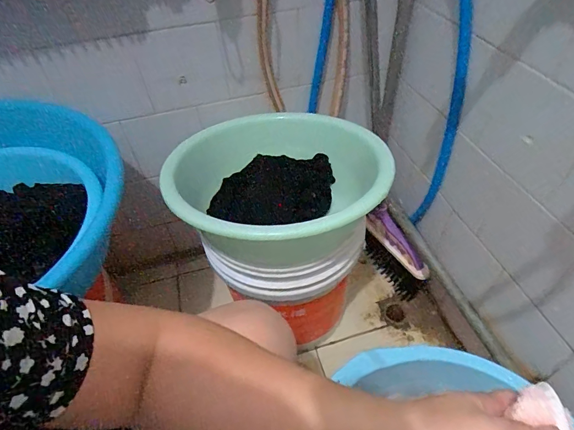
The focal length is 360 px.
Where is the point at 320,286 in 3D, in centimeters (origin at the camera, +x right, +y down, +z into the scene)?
(5.7, 12.0, 60.5)

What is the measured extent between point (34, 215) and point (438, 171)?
718 millimetres

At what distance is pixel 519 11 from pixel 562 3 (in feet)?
0.171

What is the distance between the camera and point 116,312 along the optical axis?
0.982 feet

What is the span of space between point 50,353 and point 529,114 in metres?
0.595

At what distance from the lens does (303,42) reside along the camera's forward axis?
0.698m

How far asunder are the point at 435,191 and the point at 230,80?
473mm

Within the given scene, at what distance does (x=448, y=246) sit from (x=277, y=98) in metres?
0.477

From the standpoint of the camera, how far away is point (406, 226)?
839 millimetres

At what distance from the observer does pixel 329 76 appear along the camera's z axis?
2.406ft

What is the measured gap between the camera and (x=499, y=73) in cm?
50.6

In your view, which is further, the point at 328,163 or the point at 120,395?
the point at 328,163

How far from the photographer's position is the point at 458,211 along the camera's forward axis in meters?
0.697

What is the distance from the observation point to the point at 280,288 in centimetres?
59.1

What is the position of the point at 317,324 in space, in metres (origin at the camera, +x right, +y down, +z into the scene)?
(0.064, 0.229, 0.763)

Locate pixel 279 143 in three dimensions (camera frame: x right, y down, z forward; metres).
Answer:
(-0.013, -0.137, 0.691)

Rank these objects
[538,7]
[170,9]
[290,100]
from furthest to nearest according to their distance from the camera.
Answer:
[290,100] → [170,9] → [538,7]

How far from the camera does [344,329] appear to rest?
0.880 m

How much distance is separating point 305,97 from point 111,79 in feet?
1.254

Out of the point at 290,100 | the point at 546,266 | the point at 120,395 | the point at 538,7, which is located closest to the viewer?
the point at 120,395

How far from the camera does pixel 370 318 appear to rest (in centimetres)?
89.1

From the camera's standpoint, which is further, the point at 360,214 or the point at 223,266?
the point at 223,266

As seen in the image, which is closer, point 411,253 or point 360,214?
point 360,214
